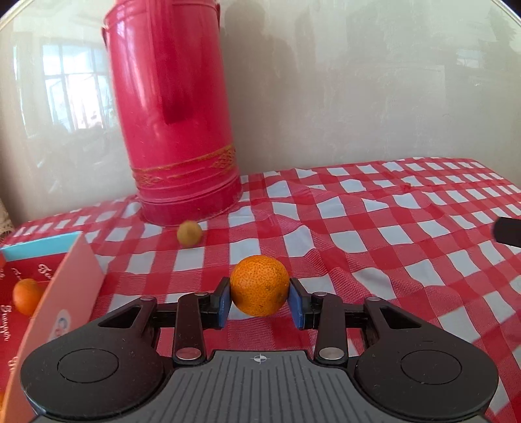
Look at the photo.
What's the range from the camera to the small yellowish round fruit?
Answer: 250 millimetres
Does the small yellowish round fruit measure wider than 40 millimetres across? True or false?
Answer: false
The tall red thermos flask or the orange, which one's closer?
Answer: the orange
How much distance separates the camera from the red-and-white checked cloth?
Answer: 237 millimetres
